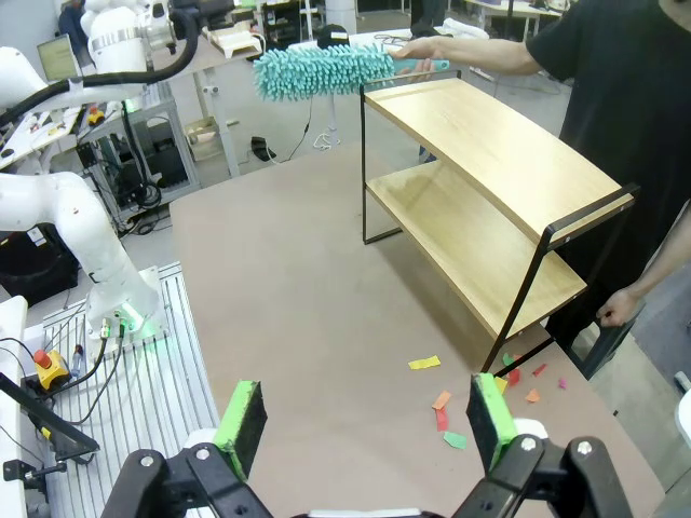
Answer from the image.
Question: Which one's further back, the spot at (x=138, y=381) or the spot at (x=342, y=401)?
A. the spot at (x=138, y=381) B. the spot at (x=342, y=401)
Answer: A.

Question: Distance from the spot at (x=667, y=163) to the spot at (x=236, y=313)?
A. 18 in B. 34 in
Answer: B.

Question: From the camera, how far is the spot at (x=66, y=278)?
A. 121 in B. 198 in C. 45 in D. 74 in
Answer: D.

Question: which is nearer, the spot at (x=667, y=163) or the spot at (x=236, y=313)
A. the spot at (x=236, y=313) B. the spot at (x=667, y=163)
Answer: B.

